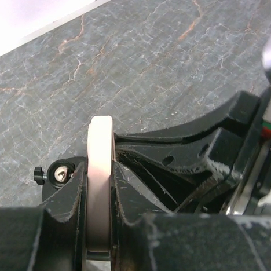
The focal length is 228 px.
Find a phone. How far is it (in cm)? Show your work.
Position in the image: (101, 144)
Edges: (96, 251), (102, 115)
Apparent size = √((102 - 96)² + (251 - 115)²) = 136 px
Physical size ≈ 7.0 cm
Distance from the camera = focal length × physical size / apparent size = 228 × 7.0 / 136 = 11.7 cm
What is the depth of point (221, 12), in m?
0.46
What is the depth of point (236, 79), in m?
0.41
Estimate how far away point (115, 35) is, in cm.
45.8
